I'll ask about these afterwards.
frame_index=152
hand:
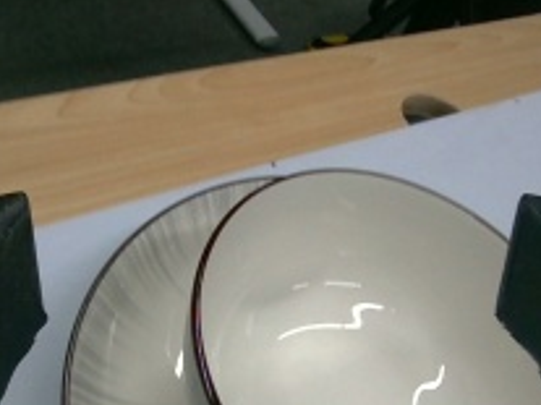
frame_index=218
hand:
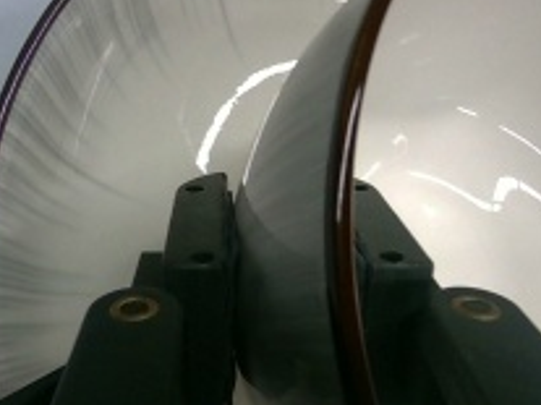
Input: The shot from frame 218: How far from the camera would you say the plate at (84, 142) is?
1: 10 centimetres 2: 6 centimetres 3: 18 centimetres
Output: 1
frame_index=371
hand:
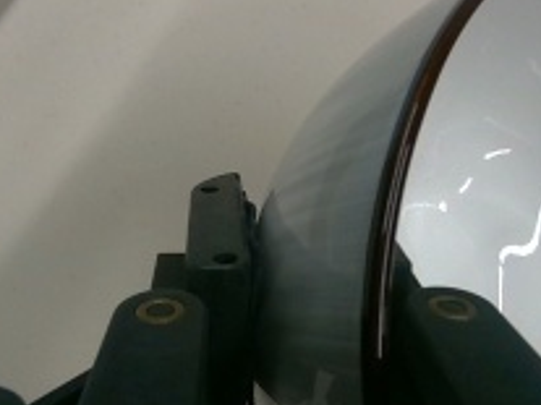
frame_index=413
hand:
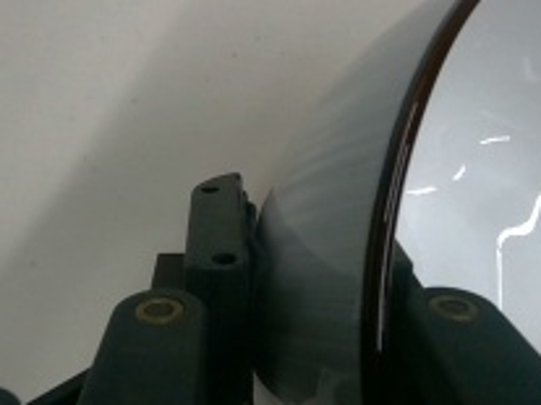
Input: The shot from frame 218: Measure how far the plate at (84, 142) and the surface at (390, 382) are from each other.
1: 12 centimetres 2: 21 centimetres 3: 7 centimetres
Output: 3
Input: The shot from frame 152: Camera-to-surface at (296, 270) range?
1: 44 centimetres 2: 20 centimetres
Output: 2
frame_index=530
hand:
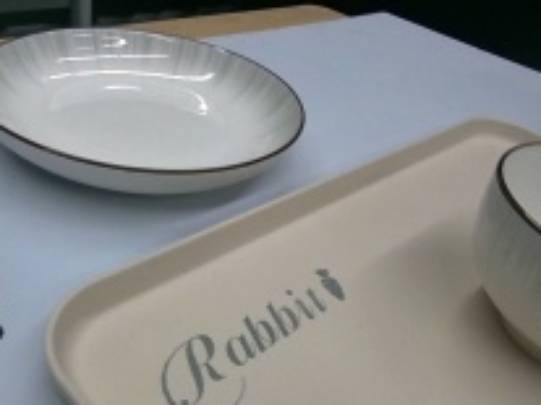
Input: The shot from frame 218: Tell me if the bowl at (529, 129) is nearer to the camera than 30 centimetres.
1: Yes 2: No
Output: 1
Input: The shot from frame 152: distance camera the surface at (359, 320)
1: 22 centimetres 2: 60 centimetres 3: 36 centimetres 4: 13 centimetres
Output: 1
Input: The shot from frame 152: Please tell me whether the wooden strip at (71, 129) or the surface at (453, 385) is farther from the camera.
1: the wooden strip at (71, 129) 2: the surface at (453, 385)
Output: 1
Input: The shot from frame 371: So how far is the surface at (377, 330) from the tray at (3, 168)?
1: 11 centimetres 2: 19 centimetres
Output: 1
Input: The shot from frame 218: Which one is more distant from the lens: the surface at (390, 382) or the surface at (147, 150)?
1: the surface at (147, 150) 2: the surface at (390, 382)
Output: 1
